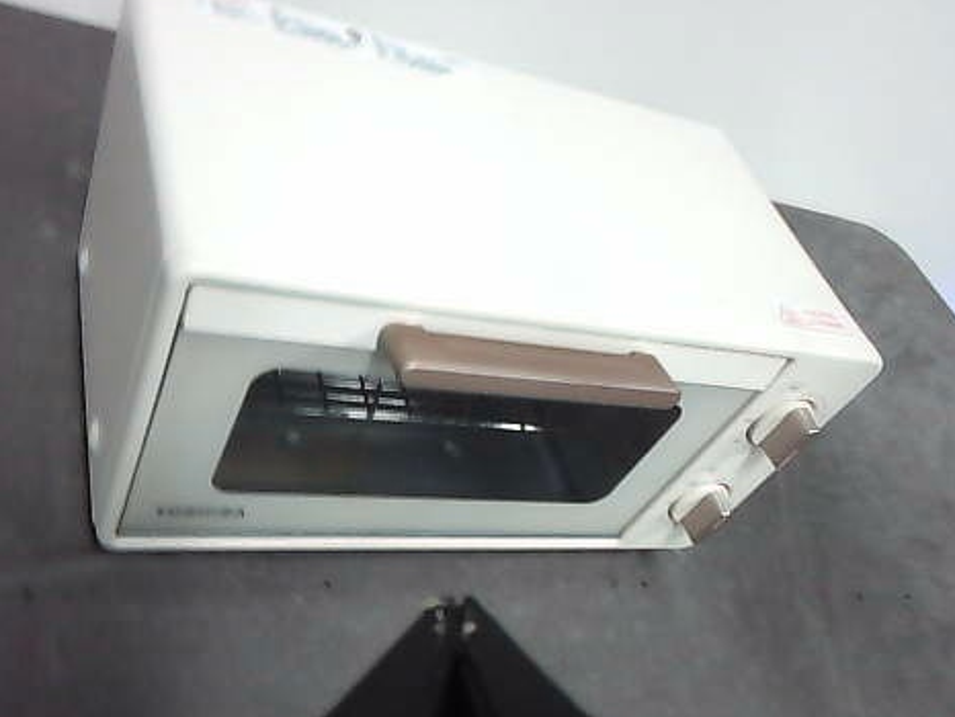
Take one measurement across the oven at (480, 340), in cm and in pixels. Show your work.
Physical span ≈ 26.6 cm
Endpoints: (480, 64), (480, 550)
Span in pixels = 550 - 64 = 486 px
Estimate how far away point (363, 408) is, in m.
0.40
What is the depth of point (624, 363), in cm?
40.0
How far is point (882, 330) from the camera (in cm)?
98.3
